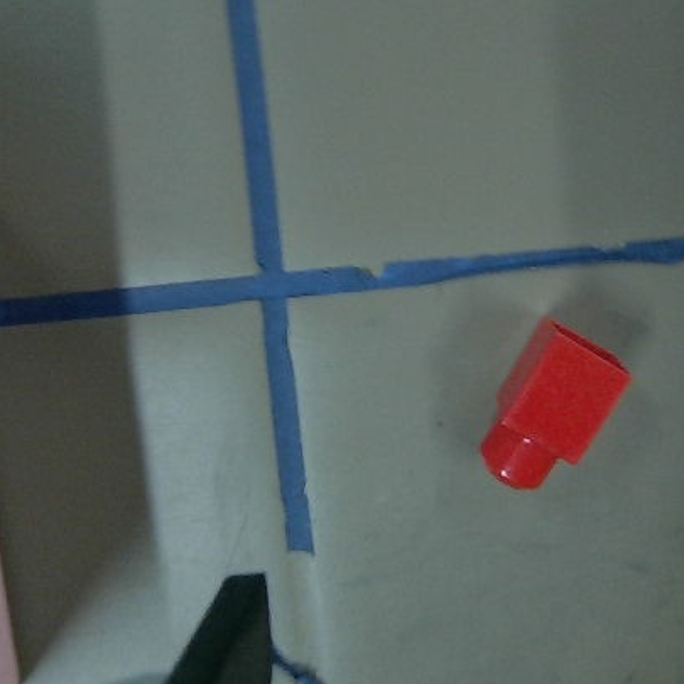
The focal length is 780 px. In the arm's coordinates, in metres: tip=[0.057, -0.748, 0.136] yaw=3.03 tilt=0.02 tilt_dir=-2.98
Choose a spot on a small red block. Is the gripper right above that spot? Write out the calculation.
Small red block: pixel (564, 387)
Spot straight below the gripper: (472, 429)
Offset right in the image ≈ 0.030 m
Offset up in the image ≈ 0.021 m
Image right, in the arm's axes = (cos(yaw), sin(yaw)) = (cos(3.03), sin(3.03)) = (-0.994, 0.111)
Image up, in the arm's axes = (-sin(yaw), cos(yaw)) = (-0.111, -0.994)
Move = offset right × image right + offset up × image up = 0.030 × (-0.994, 0.111) + 0.021 × (-0.111, -0.994) = (-0.032, -0.018) m
Goal = tip + move = (0.057, -0.748) + (-0.032, -0.018) = (0.025, -0.766) m
Length of the move = √((-0.032)² + (-0.018)²) = 0.037 m
Lined up (within 0.02 m)? 0.037 ≥ 0.02, so no
